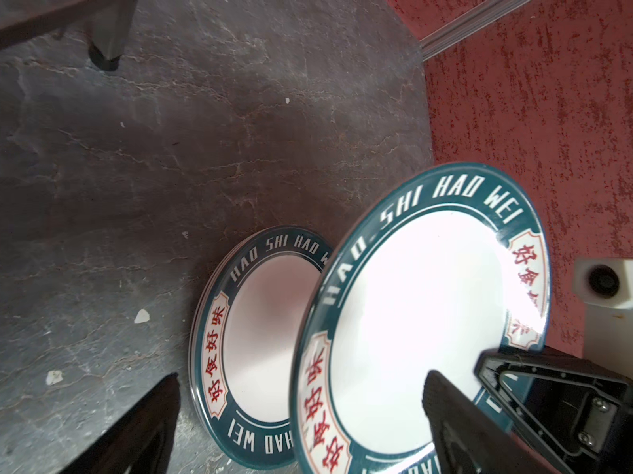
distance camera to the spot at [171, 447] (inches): 3.4
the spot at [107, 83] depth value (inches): 6.6
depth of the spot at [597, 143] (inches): 20.2
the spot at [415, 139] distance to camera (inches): 22.0
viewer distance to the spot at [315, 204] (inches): 12.2
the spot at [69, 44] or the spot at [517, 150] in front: spot at [69, 44]
